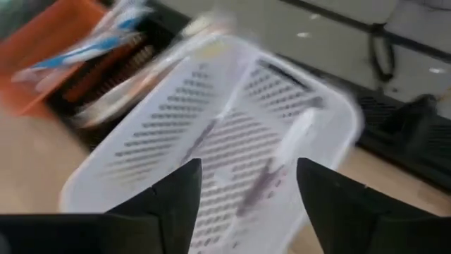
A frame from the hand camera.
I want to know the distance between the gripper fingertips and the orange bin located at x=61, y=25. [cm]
Roughly 34.4 centimeters.
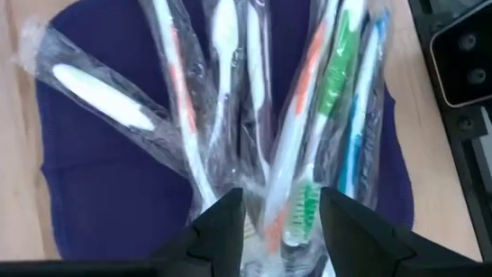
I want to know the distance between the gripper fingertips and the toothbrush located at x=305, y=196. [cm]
Roughly 2.5 centimeters.
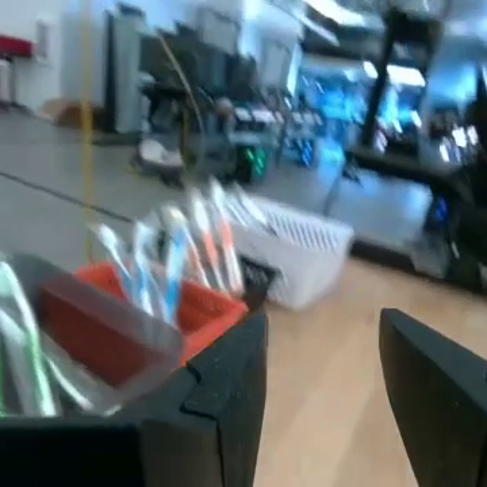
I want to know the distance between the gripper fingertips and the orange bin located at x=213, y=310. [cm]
Roughly 31.6 centimeters.
